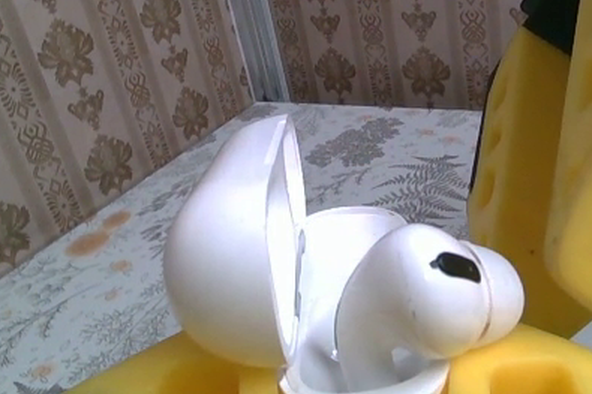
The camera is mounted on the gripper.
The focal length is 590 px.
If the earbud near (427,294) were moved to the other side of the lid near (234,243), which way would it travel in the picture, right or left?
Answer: left
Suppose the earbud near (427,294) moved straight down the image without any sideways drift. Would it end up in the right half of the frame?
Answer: yes
